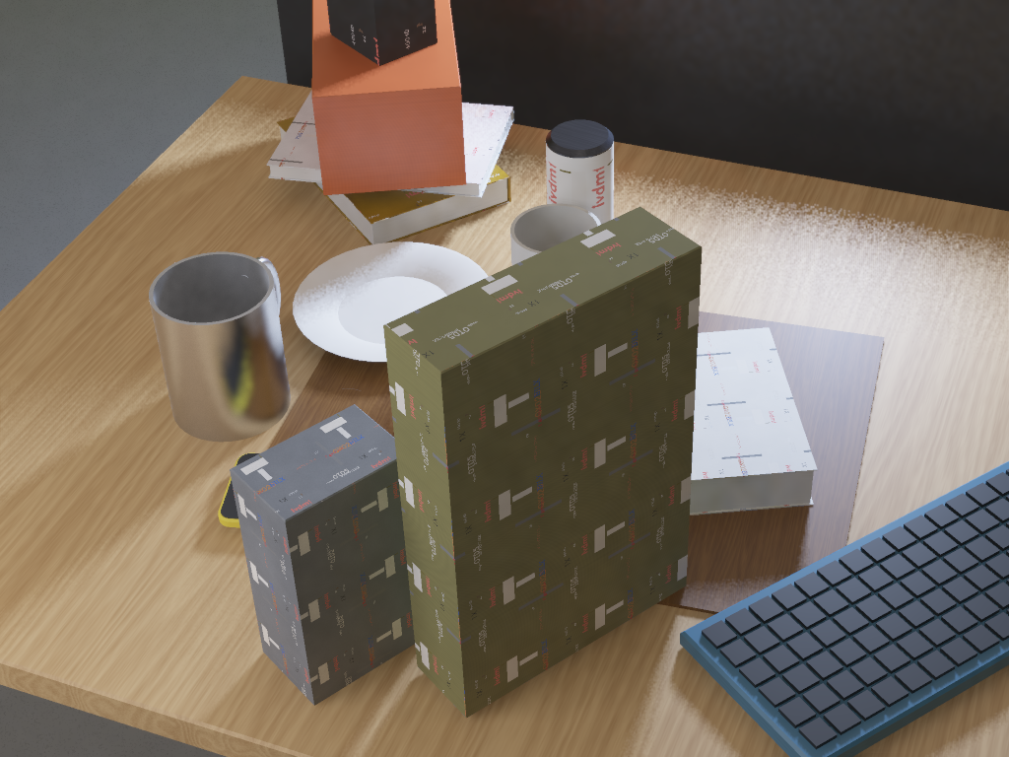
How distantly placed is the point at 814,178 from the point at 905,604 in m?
0.529

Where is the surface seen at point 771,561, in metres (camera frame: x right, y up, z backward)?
(0.179, -0.123, -1.146)

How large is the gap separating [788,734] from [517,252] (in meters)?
0.445

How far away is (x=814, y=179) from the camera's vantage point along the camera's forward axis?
1.513 m

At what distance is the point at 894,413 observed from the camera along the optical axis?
4.145ft

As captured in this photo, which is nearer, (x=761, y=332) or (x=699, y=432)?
(x=699, y=432)

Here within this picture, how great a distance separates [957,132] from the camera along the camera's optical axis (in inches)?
61.13

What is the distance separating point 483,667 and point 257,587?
14.9 centimetres

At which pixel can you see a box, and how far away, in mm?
[327, 552], 1001 mm

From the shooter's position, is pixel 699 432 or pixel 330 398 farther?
pixel 330 398

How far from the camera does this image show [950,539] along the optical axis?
1.136 metres

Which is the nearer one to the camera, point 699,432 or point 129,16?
point 699,432

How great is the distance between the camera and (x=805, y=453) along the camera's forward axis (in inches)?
46.38

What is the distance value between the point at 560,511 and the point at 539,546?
2.5 centimetres

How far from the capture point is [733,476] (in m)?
1.163

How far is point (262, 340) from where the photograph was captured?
122.8 centimetres

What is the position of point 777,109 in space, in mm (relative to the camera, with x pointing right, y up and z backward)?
(258, 254, -1609)

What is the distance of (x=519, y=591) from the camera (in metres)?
1.017
